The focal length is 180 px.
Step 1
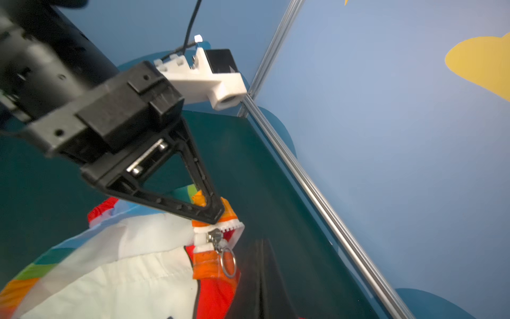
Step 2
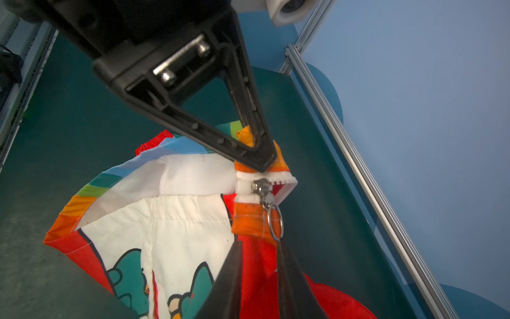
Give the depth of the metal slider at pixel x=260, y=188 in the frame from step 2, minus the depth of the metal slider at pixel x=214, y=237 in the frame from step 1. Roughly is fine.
-33 mm
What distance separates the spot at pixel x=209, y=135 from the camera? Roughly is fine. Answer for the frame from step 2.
Roughly 93 mm
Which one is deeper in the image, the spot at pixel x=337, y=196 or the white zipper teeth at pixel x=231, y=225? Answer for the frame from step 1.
The spot at pixel x=337, y=196
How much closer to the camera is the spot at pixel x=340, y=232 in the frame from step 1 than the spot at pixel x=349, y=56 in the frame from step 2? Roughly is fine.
84 mm
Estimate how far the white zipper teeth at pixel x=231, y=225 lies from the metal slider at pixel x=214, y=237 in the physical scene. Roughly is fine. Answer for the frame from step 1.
Roughly 15 mm
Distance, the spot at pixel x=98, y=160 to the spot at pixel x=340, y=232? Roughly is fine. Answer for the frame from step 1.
Roughly 558 mm
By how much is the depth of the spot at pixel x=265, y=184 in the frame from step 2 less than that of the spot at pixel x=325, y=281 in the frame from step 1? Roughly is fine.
344 mm
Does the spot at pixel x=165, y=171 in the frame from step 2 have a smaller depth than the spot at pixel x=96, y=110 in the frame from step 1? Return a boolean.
False
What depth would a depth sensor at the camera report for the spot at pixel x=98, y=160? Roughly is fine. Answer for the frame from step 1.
Roughly 98 mm
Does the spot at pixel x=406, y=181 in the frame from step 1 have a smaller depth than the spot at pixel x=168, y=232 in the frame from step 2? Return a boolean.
False
